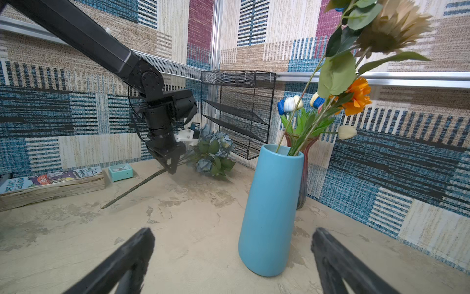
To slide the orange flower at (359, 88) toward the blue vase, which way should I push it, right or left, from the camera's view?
left
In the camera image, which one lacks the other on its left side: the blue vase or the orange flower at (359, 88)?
the blue vase
